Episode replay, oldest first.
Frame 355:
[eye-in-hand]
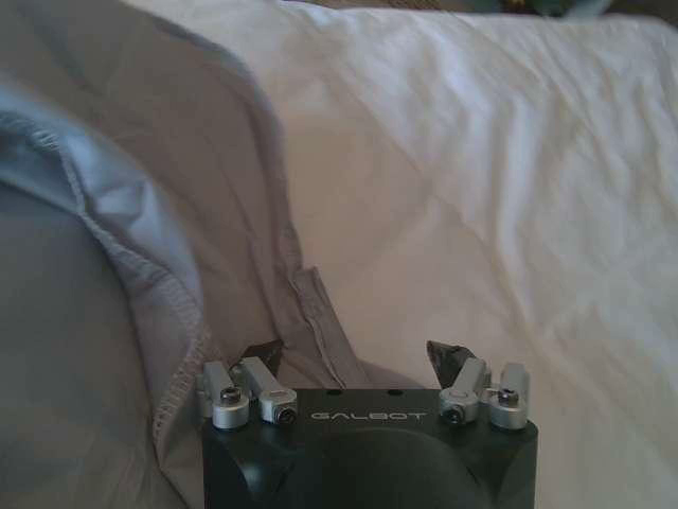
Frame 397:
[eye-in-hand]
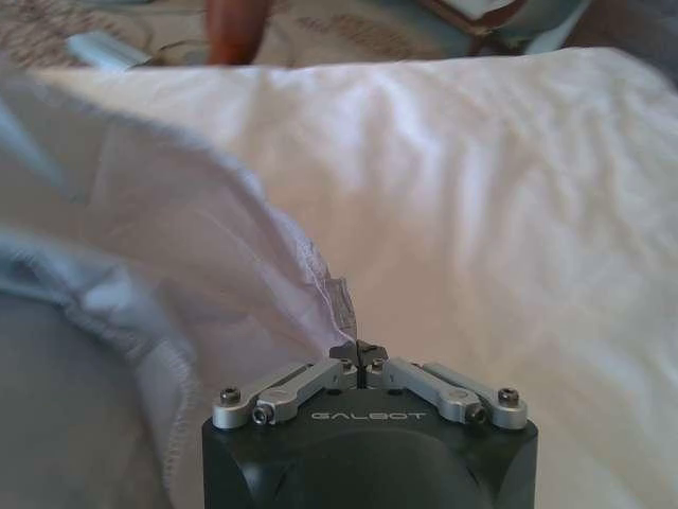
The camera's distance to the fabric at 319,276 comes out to two hundred forty-one millimetres.
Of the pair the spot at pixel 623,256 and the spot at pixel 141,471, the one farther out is the spot at pixel 623,256.
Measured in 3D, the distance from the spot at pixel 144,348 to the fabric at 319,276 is one hundred one millimetres.
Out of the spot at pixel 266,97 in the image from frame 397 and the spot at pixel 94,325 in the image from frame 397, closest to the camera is the spot at pixel 94,325 in the image from frame 397.
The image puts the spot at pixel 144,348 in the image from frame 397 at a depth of two hundred sixteen millimetres.
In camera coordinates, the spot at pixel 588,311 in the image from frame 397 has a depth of three hundred seventy-one millimetres.
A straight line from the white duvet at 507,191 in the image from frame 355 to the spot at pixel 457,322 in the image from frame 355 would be one hundred sixty-six millimetres long.
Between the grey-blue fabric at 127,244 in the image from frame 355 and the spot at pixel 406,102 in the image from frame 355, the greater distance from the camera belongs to the spot at pixel 406,102 in the image from frame 355.
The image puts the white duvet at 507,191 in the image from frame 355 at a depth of three hundred seventy-four millimetres.
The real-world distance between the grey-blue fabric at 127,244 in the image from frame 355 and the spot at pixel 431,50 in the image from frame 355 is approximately four hundred thirty-six millimetres.
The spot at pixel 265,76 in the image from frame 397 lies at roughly four hundred eighty-two millimetres from the camera.
